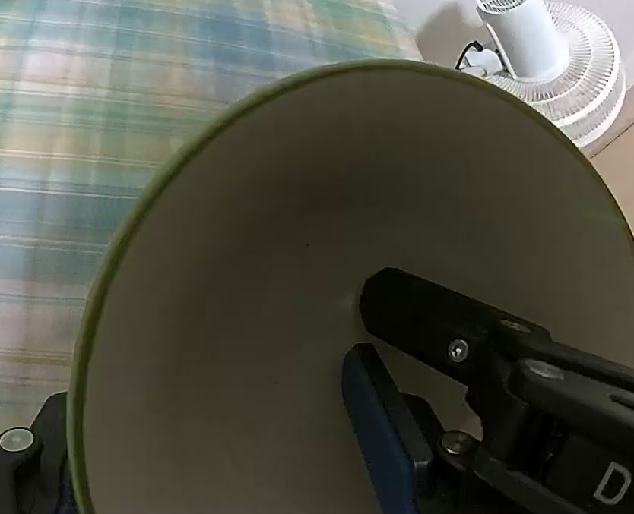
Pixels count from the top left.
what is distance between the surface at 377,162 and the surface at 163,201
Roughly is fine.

approximately 6 centimeters

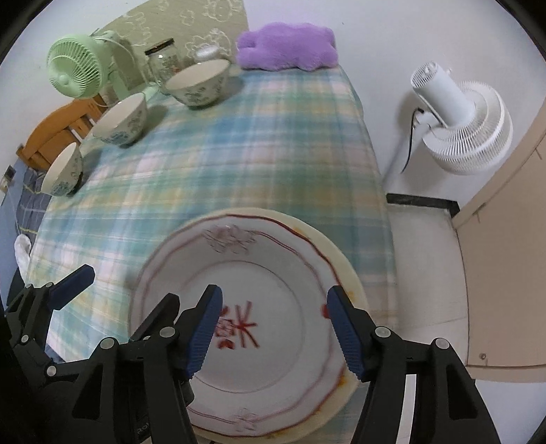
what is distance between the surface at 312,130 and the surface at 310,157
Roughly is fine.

approximately 6 centimeters

